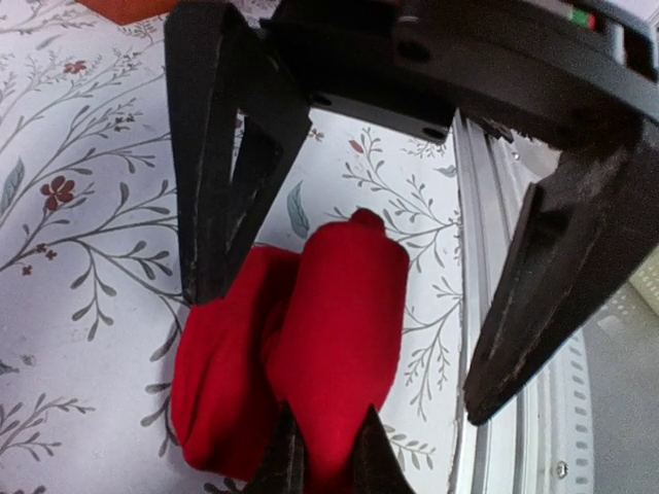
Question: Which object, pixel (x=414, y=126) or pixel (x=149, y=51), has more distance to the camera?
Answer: pixel (x=149, y=51)

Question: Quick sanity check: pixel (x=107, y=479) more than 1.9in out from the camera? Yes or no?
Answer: yes

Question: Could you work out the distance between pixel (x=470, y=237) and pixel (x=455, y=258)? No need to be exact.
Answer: 1in

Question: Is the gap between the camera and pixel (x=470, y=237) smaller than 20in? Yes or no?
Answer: yes

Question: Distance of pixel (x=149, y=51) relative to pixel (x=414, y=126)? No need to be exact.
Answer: 7in

